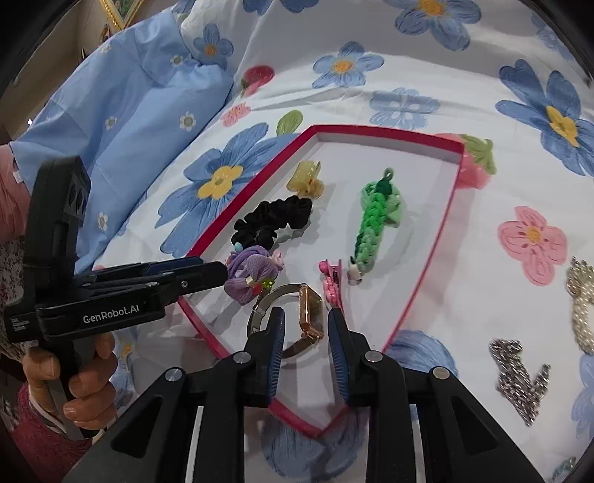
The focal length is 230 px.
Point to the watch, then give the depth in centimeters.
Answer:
(310, 314), 14.8 centimeters

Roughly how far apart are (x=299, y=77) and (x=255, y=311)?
464mm

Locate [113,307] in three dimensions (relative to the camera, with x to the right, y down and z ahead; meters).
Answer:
(-0.091, 0.025, 0.080)

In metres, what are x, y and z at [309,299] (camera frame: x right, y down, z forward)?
(0.005, 0.030, 0.154)

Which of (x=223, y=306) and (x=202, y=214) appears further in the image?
(x=202, y=214)

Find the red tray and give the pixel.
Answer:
(420, 272)

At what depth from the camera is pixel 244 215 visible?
26.2cm

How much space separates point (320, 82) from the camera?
13.59 inches

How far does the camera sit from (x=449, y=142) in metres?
0.185

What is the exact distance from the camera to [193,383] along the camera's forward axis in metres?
0.068

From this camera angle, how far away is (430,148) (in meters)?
0.207

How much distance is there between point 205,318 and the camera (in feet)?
0.663

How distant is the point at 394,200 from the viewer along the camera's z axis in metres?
0.178

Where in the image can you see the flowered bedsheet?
(483, 93)

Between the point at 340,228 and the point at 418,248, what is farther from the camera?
the point at 340,228

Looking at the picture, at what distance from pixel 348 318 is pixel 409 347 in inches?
1.93

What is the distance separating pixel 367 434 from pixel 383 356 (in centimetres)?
7.2

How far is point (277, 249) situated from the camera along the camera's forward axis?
21.7cm

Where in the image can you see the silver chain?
(520,375)

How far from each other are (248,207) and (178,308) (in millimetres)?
143

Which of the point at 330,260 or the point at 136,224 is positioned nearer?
the point at 330,260
